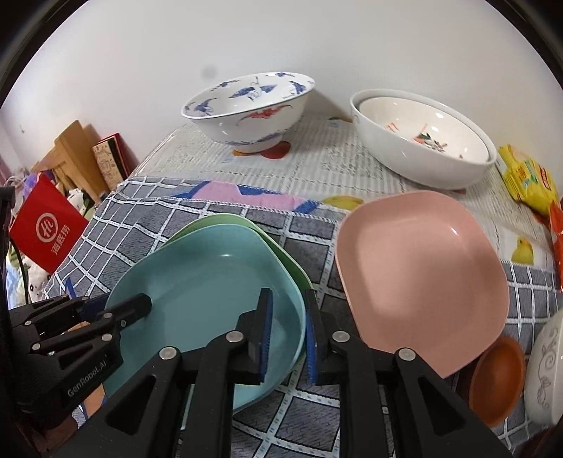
From this vantage point, how far off is the spot at (x=182, y=220)?
Answer: 20.3 cm, roughly.
Distance of the spot at (x=116, y=322) from the lens?
Answer: Approximately 10.2 cm.
Please identify which of the spot at (x=168, y=124) and the spot at (x=189, y=218) is nearest the camera.
Answer: I'd say the spot at (x=189, y=218).
Tell me if the spot at (x=250, y=293) is beyond 30 cm from the camera. Answer yes or no.
Answer: no
The spot at (x=400, y=255) is it farther from camera than the spot at (x=187, y=84)? Answer yes or no.
Answer: no
